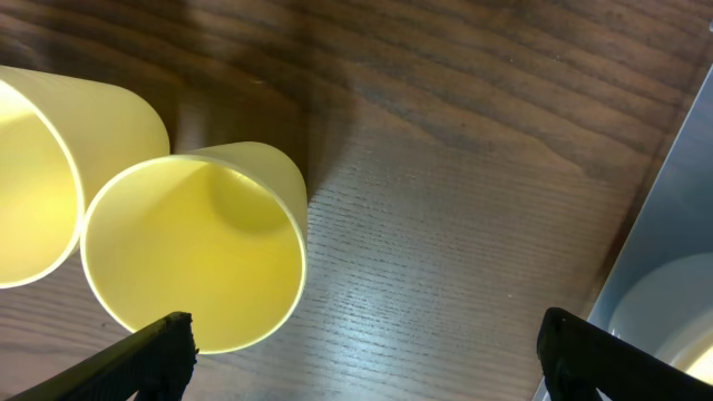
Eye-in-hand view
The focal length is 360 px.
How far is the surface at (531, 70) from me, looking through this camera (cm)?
18.4 cm
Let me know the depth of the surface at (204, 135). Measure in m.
0.192 m
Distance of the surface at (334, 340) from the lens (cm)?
23.6 cm
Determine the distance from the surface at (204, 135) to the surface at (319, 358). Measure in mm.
158 mm
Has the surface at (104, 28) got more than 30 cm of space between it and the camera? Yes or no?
No
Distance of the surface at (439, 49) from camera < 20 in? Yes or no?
Yes
